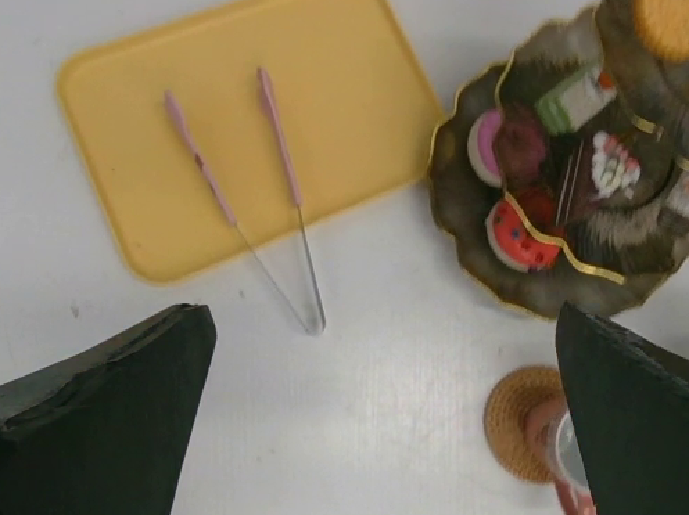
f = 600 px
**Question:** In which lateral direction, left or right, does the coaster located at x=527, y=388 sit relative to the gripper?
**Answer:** My answer: right.

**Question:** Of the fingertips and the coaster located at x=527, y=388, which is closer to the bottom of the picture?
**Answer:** The coaster located at x=527, y=388 is closer to the bottom edge than the fingertips.

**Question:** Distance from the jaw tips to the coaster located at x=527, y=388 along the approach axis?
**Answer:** Around 6.2 in to go.

